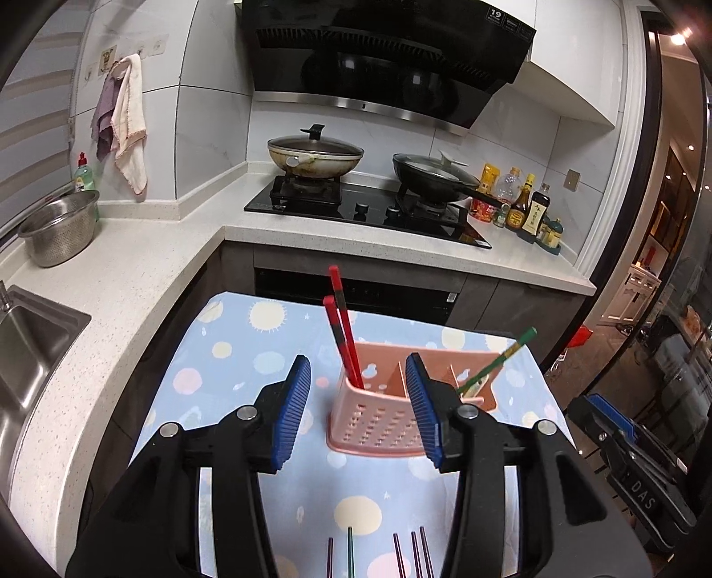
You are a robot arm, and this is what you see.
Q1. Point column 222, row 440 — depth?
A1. Roughly 62 mm.

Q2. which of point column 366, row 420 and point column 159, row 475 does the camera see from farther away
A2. Point column 366, row 420 is deeper.

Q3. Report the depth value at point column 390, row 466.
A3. 290 mm, roughly.

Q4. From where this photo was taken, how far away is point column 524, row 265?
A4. About 764 mm from the camera.

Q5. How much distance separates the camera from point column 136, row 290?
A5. Roughly 361 mm.

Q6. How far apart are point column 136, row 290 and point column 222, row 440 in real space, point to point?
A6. I get 457 mm.

